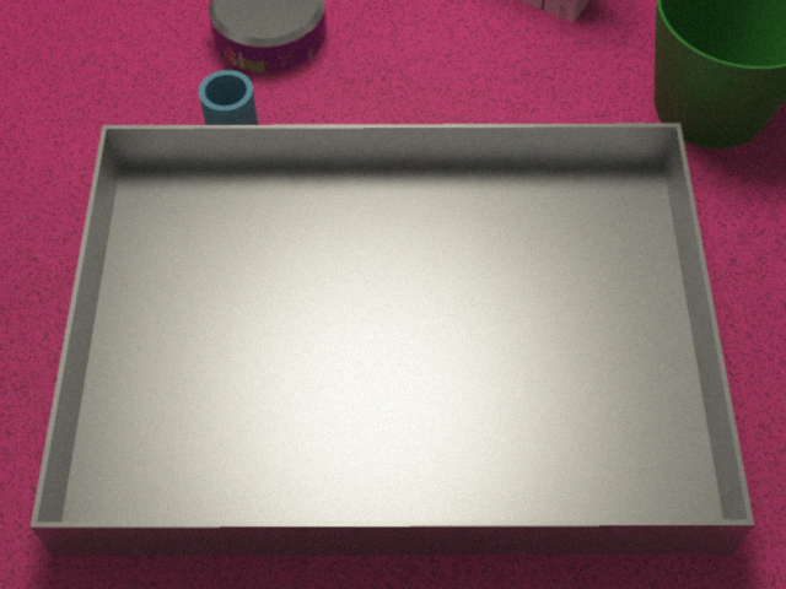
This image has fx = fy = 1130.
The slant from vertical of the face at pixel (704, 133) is 11 degrees.
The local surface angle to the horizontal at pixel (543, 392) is 0 degrees.
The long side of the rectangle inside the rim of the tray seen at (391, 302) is 37.6 cm.
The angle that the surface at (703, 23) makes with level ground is 80 degrees.
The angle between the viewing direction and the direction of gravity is 33 degrees.
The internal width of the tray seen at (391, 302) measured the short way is 27.3 cm.
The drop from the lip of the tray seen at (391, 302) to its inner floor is 4.2 cm.
